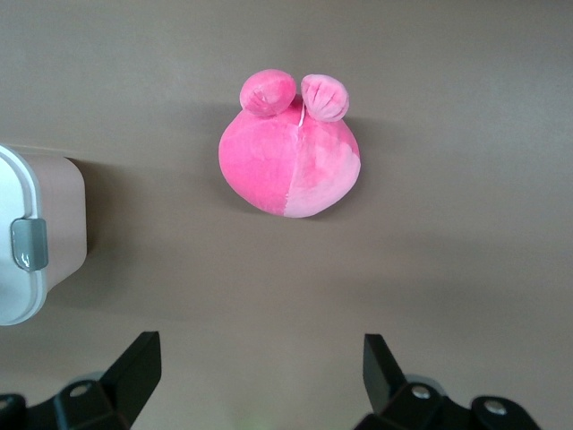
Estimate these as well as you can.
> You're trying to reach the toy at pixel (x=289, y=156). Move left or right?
right
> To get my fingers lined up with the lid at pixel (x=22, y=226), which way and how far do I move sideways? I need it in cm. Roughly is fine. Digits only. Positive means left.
31
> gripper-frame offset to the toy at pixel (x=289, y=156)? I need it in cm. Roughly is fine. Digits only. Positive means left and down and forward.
[-1, -10, 24]
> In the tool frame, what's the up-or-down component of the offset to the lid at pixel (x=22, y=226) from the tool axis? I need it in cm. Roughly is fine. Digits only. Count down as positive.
-2
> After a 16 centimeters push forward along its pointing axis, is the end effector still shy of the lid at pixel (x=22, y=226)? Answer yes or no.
Yes
